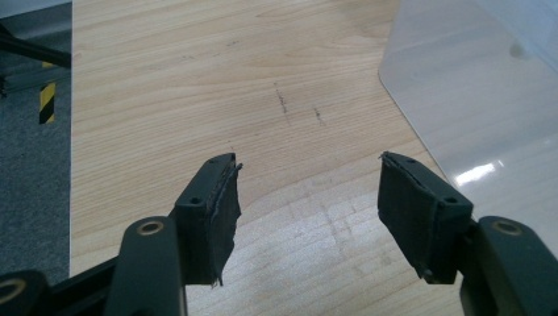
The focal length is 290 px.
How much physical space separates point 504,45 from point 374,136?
0.287 ft

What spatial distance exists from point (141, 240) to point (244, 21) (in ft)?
0.765

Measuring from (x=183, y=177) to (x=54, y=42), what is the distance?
1.369m

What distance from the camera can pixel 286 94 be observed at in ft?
0.694

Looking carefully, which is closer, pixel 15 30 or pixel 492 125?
pixel 492 125

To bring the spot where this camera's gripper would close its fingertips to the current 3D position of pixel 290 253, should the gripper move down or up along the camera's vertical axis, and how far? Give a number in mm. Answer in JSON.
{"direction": "down", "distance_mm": 46}

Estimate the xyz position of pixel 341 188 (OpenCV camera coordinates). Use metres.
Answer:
(0.038, 0.019, 0.175)

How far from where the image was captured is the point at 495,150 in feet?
0.457

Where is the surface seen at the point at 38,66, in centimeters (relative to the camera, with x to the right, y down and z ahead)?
(-91.2, -34.5, 107.3)

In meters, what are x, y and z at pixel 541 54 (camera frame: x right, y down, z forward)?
(0.093, -0.037, 0.101)

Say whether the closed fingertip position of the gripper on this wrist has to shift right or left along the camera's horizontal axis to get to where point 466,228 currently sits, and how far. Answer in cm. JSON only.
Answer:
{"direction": "right", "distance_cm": 3.7}

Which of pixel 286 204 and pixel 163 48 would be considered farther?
pixel 163 48

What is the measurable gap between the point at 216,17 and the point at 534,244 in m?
0.267

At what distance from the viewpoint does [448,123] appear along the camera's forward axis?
0.160 meters

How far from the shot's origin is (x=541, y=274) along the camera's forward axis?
5.3 cm

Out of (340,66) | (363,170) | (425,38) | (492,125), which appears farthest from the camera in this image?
(340,66)

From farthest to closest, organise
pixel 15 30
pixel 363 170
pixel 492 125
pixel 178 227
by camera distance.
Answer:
pixel 15 30, pixel 363 170, pixel 492 125, pixel 178 227

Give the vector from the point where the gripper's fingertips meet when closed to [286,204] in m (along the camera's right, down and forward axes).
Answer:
(-0.006, 0.021, 0.059)

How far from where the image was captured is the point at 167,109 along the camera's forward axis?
21.0cm

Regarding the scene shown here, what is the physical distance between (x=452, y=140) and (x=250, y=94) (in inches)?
5.33

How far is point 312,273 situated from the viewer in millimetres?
153

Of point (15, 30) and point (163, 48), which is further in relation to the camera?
point (15, 30)

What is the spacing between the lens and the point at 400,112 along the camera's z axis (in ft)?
0.652

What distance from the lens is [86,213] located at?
175 millimetres

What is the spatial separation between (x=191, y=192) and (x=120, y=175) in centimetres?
13.6

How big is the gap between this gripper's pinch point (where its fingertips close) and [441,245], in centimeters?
5.4

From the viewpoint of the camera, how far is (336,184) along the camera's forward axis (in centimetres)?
17.6
